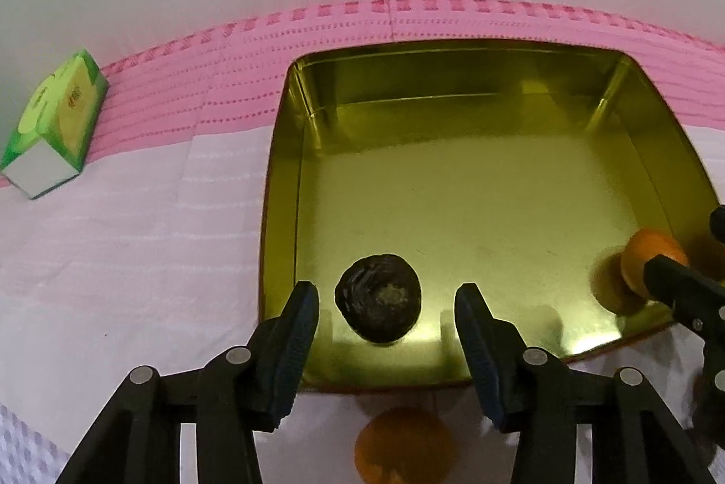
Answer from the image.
To put the wrinkled dark round fruit located at <378, 292> where the pink-and-white woven cloth located at <128, 267> is, should it go right or left in the photo?
a. right
b. left
Answer: b.
If the fingers spread to 0.92 inches, is the wrinkled dark round fruit located at <378, 292> narrow enough for them?
a. Yes
b. No
Answer: b.
